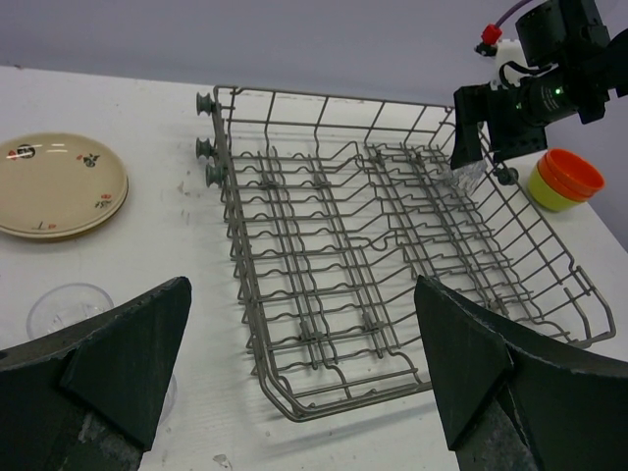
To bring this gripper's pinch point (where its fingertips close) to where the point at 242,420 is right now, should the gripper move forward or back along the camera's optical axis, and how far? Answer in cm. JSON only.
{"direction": "forward", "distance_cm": 22.4}

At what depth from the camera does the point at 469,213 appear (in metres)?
0.650

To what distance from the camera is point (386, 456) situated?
391 mm

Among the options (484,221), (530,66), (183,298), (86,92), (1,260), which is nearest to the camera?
(183,298)

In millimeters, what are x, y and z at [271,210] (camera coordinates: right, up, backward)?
(-67, 39, -530)

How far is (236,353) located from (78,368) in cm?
34.3

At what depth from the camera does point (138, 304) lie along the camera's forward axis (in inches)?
4.38

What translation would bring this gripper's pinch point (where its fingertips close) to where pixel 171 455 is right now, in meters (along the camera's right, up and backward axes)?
(-0.125, -0.170, -0.191)

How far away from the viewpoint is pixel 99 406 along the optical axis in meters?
0.088

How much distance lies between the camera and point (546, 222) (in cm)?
60.4

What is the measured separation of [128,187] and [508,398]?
1.589 feet

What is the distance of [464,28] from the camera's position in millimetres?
728

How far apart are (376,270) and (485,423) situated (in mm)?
438

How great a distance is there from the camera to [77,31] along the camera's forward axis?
561 mm

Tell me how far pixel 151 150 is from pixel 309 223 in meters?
0.243

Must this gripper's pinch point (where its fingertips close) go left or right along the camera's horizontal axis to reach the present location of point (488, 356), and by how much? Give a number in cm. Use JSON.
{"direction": "right", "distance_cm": 4.6}

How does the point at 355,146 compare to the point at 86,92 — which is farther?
the point at 355,146

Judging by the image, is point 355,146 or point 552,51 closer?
point 552,51

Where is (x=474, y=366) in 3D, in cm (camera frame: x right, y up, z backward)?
(3.8, -3.2, -9.4)

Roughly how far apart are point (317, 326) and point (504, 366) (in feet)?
1.252

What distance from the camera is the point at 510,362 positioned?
0.077m

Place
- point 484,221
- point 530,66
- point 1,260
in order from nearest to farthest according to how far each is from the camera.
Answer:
point 1,260 → point 530,66 → point 484,221

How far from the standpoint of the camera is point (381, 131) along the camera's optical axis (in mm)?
714

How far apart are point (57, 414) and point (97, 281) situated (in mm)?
382

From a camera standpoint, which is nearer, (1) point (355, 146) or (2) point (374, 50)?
(1) point (355, 146)

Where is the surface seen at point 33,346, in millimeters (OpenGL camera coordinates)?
(-63, -24, -83)

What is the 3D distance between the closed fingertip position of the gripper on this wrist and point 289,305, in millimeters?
312
